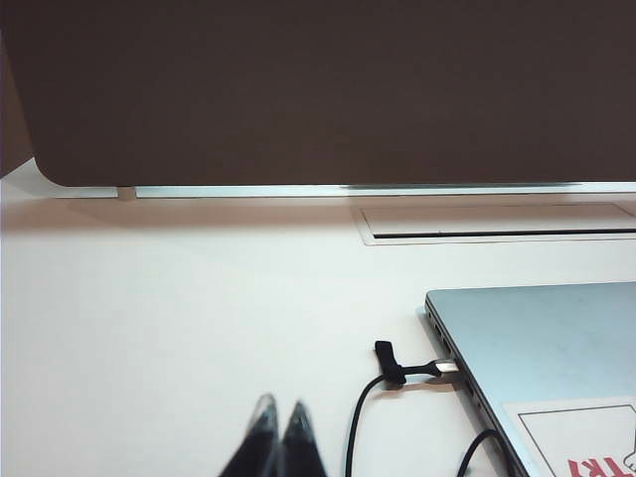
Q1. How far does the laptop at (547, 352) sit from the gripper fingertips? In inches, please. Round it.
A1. 12

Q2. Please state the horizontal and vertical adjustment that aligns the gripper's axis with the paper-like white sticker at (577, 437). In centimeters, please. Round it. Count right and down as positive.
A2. [16, 15]

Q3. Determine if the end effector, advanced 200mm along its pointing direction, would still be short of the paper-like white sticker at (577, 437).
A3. No.

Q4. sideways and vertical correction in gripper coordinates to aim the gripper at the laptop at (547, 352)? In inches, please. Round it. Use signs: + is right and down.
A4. [7, 6]

